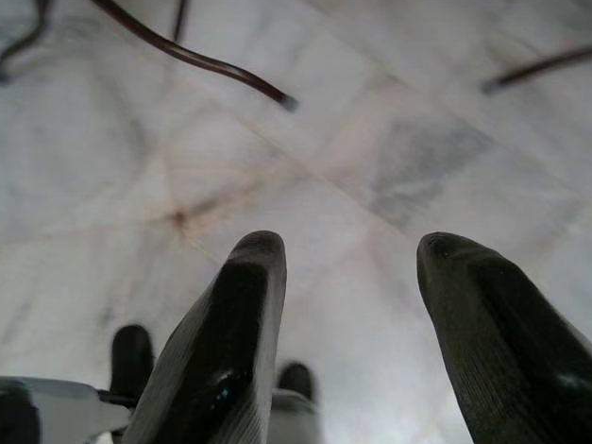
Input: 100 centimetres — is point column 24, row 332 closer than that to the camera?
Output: Yes
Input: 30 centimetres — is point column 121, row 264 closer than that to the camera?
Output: No
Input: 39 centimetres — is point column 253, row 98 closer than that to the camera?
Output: No
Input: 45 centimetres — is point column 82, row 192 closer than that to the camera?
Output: No
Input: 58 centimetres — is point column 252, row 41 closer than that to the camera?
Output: No
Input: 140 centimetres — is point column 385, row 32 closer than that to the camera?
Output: Yes
